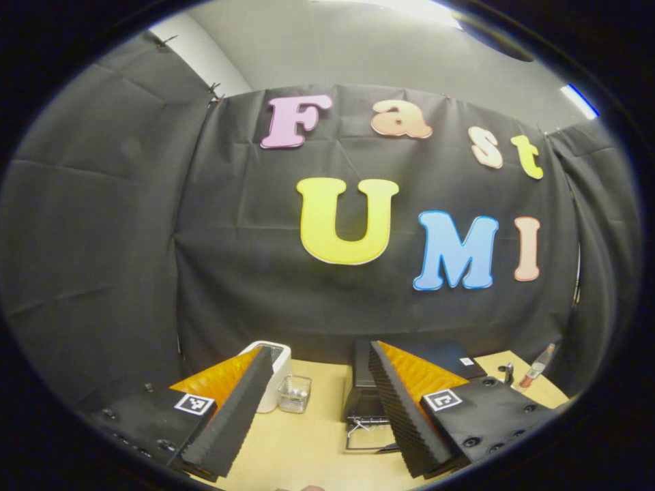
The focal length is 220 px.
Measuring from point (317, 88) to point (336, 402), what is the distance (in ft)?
4.470

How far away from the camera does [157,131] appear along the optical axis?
1.686 ft

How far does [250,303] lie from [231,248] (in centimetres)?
24.6

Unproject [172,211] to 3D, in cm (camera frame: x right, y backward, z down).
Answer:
(-59.7, -68.0, -15.4)

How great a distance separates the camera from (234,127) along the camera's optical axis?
773 millimetres

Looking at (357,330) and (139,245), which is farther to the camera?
(357,330)

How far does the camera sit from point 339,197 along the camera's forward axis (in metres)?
0.732

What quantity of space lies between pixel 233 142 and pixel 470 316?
125.4 cm

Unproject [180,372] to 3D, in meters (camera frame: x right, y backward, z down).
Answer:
(-0.615, -0.611, 0.613)

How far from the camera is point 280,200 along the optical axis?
2.460 ft

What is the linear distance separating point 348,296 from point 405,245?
0.278 meters

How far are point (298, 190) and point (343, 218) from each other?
194mm

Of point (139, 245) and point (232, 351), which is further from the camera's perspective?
point (232, 351)

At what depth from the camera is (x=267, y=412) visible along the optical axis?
0.408 m

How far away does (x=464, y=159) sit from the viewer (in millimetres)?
670

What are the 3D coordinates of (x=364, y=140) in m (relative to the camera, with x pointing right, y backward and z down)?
(0.141, -0.722, -0.444)

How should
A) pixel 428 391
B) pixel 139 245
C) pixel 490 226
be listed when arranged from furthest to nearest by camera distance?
pixel 490 226 → pixel 139 245 → pixel 428 391

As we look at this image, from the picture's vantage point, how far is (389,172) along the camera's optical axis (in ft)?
2.348

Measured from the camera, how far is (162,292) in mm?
613

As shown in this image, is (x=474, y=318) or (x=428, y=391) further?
(x=474, y=318)

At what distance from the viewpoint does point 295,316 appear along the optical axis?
74.4 centimetres

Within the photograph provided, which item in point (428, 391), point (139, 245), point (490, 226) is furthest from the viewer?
point (490, 226)

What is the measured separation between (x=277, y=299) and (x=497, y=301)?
0.875 m
